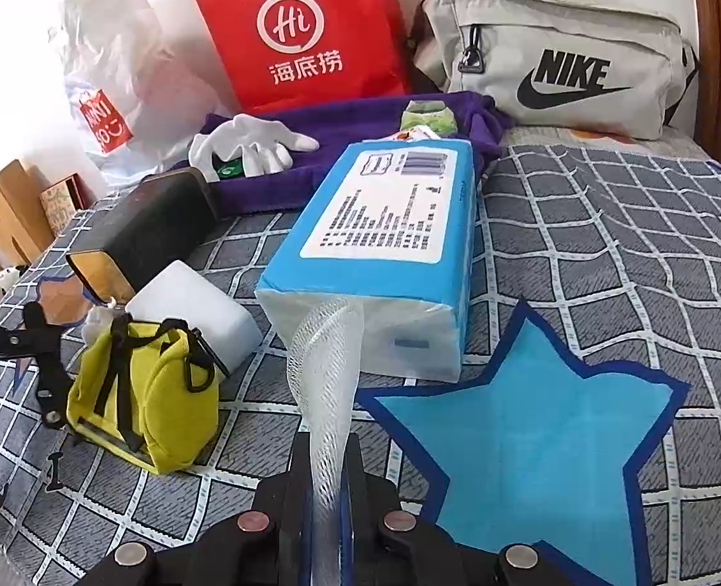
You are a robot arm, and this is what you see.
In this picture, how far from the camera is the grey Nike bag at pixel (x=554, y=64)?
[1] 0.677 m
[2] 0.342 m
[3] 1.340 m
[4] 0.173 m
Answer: 2
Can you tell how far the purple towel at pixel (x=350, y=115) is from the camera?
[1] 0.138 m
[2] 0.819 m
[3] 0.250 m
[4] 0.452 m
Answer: 4
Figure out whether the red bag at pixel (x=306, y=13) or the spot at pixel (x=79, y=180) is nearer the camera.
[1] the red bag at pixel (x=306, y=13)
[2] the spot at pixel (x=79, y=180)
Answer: 1
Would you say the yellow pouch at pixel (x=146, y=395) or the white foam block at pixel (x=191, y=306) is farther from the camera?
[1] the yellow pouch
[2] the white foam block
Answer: 2
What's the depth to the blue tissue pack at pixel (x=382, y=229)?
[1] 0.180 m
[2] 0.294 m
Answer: 1
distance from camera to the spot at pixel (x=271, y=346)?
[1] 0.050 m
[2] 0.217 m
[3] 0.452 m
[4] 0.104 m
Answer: 2
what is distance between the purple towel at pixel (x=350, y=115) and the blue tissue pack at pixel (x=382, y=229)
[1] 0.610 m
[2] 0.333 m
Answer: 2
